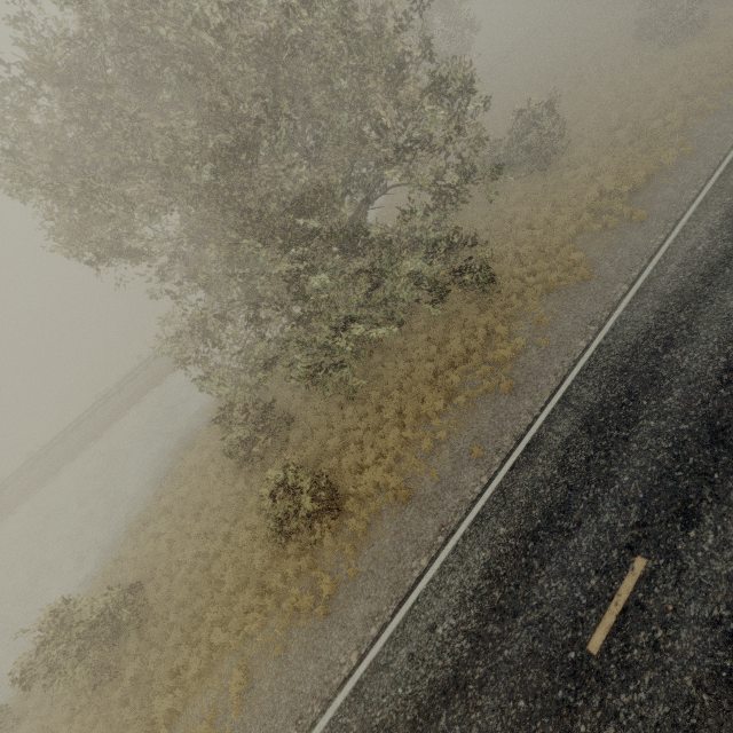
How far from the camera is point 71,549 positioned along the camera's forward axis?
802 inches

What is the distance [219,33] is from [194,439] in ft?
61.8

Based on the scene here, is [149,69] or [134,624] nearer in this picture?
[149,69]

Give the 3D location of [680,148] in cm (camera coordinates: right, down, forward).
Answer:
(1474, -1023, 1719)

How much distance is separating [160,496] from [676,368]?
22.5 metres

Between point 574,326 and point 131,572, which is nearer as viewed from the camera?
point 574,326

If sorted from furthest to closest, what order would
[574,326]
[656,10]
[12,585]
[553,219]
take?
[656,10]
[12,585]
[553,219]
[574,326]

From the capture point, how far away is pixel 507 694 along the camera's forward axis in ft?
24.7

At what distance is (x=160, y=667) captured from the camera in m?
11.7

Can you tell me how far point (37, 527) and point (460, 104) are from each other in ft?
110

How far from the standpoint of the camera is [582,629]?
25.1 feet

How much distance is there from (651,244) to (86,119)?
62.2 ft

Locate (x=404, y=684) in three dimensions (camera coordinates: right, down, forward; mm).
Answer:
(893, 7398, 8531)

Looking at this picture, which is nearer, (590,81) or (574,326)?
(574,326)

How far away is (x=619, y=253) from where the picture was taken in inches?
576

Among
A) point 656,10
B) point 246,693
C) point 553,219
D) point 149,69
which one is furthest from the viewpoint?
point 656,10

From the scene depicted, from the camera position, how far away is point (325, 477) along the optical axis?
12.8 metres

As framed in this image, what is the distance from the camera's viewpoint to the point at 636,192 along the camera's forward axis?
16609 mm

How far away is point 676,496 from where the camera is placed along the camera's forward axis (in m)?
8.36

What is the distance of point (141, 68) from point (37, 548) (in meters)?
27.1
